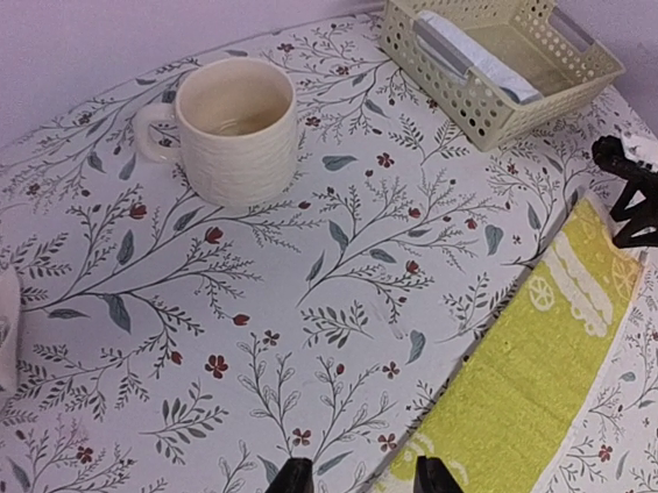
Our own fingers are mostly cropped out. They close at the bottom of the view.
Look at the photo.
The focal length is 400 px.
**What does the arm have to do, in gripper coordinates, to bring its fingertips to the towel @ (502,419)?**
11.0 cm right / 14.3 cm down / 15.0 cm forward.

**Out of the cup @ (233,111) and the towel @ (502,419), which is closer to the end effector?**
The towel.

